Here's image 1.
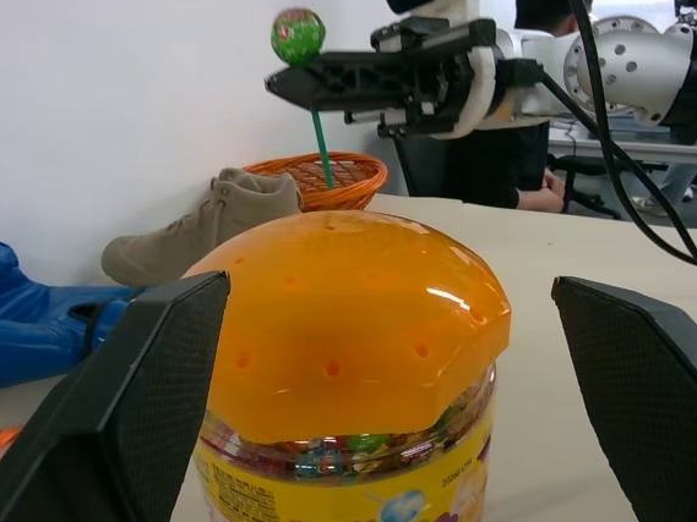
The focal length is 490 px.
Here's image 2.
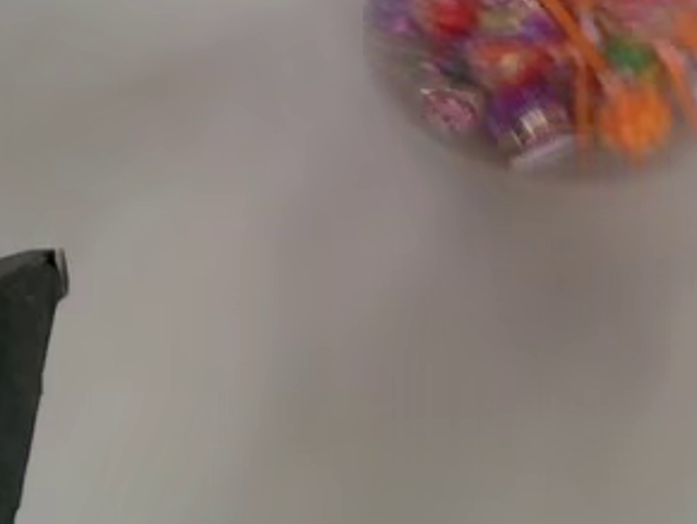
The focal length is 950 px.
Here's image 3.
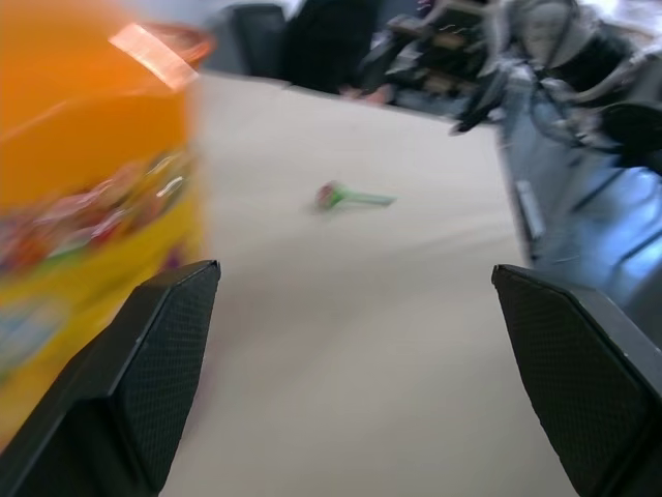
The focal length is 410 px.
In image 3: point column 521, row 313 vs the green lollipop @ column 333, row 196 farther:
the green lollipop @ column 333, row 196
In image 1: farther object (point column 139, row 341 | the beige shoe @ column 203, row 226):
the beige shoe @ column 203, row 226
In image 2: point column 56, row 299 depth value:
4.0 in
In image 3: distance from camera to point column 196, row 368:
3.3 in
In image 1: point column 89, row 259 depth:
24.3 in
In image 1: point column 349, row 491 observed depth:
6.0 in
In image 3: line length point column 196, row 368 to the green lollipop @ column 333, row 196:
14.9 in
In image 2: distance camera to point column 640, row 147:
12.4 in
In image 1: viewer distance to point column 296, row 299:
6.1 in
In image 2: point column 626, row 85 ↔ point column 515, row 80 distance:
1.3 in
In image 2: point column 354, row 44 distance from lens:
13.7 in
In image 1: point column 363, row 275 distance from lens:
6.4 in
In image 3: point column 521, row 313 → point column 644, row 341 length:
1.1 in
